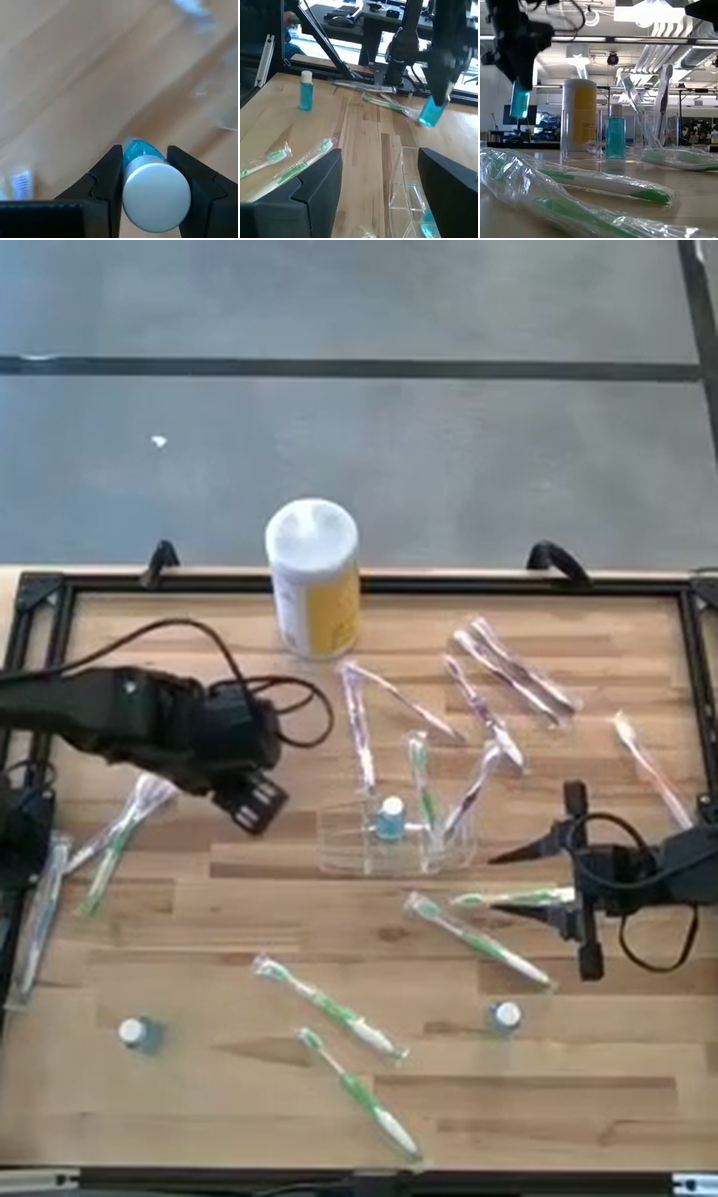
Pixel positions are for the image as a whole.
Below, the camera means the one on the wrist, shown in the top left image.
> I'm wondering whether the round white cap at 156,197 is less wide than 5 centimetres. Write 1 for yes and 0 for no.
1
